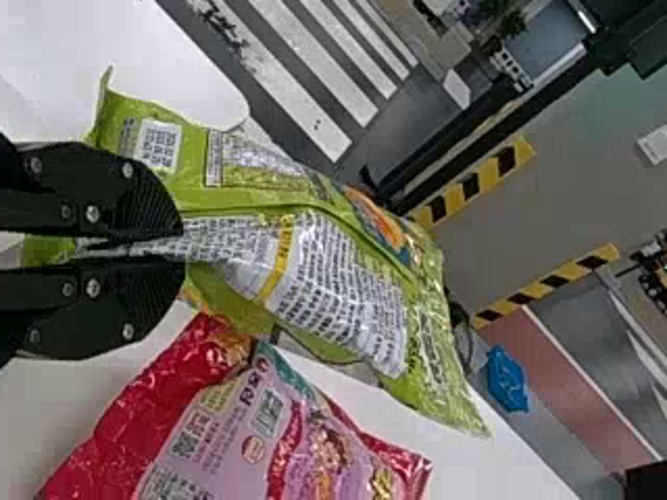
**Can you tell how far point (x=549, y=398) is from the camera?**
Around 271.0 centimetres.

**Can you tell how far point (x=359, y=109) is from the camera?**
Around 316.7 centimetres.

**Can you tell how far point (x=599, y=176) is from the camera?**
Around 193.6 centimetres.

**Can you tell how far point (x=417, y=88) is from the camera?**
Around 491.2 centimetres.

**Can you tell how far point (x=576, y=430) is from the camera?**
Around 276.8 centimetres.

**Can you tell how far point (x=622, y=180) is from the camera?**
Around 192.0 centimetres.

